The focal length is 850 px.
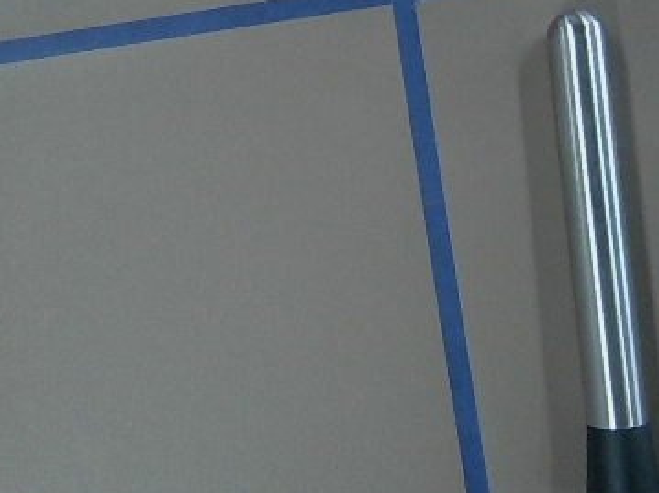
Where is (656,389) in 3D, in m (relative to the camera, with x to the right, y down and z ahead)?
(0.142, 0.062, 0.370)

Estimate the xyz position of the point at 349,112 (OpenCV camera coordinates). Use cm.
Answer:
(0.9, -5.9, 37.1)

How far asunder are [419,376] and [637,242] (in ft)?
0.37

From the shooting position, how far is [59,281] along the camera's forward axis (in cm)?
38.2

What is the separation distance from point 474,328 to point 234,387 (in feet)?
0.35

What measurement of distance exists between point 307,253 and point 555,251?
10.8 centimetres

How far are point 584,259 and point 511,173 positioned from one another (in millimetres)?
48

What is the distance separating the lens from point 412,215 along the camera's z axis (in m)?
0.37

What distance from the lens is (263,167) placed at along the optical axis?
0.37 metres

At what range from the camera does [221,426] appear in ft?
1.25

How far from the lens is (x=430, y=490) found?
1.242 feet

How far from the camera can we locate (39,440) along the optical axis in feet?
1.27

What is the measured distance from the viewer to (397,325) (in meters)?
0.38

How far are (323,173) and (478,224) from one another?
2.80 inches

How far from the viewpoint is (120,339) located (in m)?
0.38

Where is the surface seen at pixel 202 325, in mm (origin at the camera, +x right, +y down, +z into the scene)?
(-55, 34, 380)

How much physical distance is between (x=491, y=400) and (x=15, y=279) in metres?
0.21

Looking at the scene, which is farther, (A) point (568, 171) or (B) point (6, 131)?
(B) point (6, 131)

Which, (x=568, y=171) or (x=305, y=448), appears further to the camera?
(x=305, y=448)

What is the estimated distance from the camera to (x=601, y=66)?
34.8 centimetres
